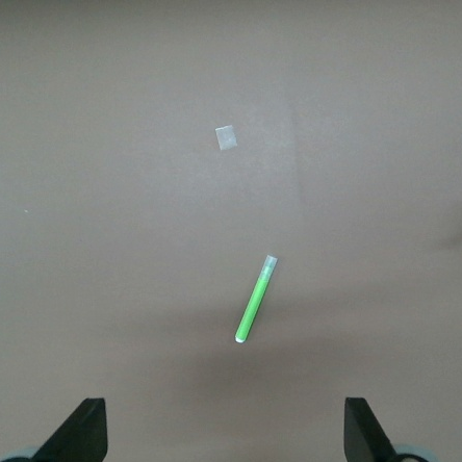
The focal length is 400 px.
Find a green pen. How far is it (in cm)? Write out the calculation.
Location: (263, 280)
Edges: (238, 342), (273, 256)
Span in pixels = √((273 − 238)² + (342 − 256)²) = 93 px
Physical span ≈ 13.4 cm
Distance from the camera = focal length × physical span ÷ span in pixels = 400 × 13.4 ÷ 93 = 57.6 cm
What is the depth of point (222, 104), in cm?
54.9
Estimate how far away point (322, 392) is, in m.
0.595
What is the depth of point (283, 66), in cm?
54.2
